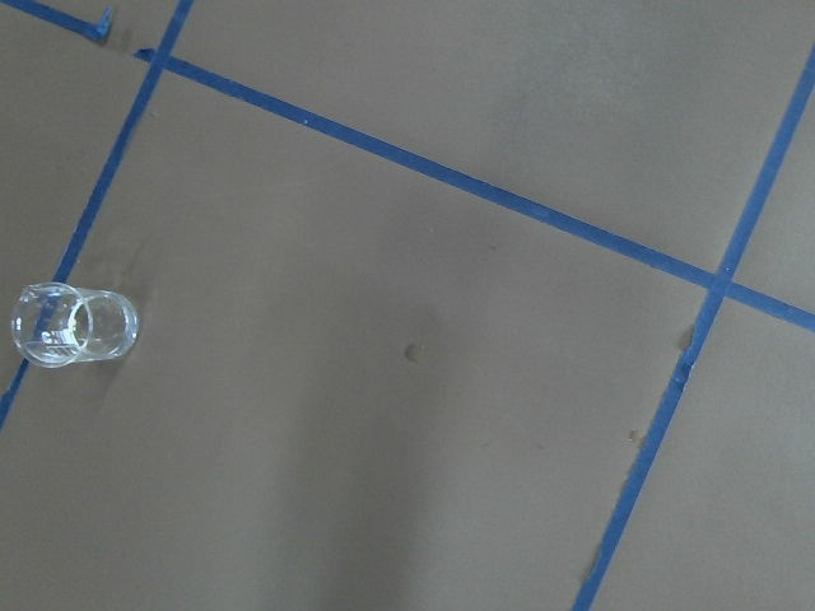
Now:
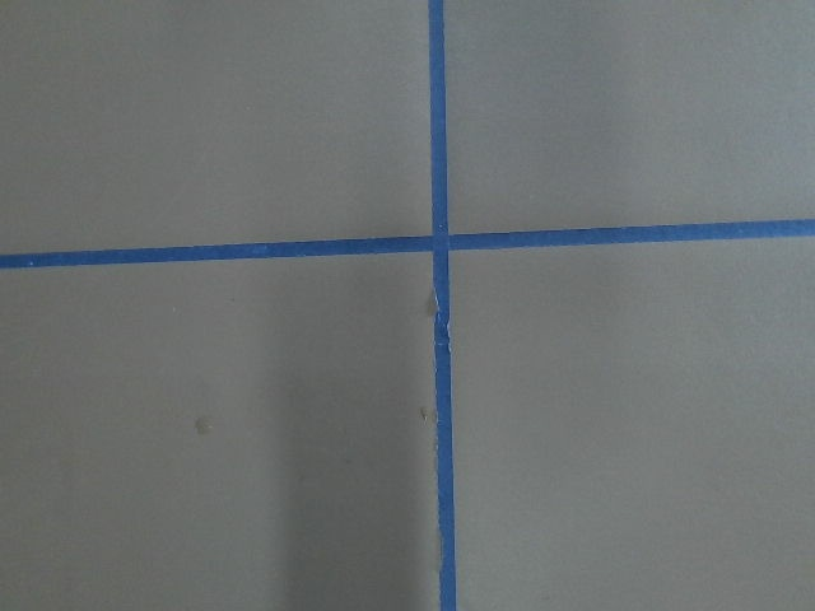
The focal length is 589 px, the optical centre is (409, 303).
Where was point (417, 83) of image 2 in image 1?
[765, 121]
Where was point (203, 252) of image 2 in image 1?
[482, 189]
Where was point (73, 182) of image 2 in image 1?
[380, 61]
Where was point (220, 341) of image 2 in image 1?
[464, 281]
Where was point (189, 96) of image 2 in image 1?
[532, 29]
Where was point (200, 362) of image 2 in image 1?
[436, 292]
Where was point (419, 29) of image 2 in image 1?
[790, 70]
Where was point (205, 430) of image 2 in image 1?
[414, 358]
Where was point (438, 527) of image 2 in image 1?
[599, 544]
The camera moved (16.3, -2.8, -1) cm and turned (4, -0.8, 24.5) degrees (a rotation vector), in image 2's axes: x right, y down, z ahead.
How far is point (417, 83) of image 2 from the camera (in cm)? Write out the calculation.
Match in image 1: (765, 121)
Lens distortion: small
Corrected for the turn = (765, 121) rotated by (-4, 0.8, -24.5) degrees = (669, 34)
Shift in x = 669 - 417 = 252 px
Pixels from centre = 669 - 409 = 260 px
Depth = (focal length * move right - pixels from centre * move ahead) / shift = (589 * 16.3 - 260 * (-1)) / 252 = (9600.7 - (-260)) / 252 = 9860.7 / 252 = 39.1 cm
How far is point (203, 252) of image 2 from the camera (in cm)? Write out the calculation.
Match in image 1: (482, 189)
Lens distortion: small
Corrected for the turn = (482, 189) rotated by (-4, 0.8, -24.5) degrees = (444, 208)
Shift in x = 444 - 203 = 241 px
Pixels from centre = 444 - 409 = 35 px
Depth = (focal length * move right - pixels from centre * move ahead) / shift = (589 * 16.3 - 35 * (-1)) / 241 = (9600.7 - (-35)) / 241 = 9635.7 / 241 = 40.0 cm
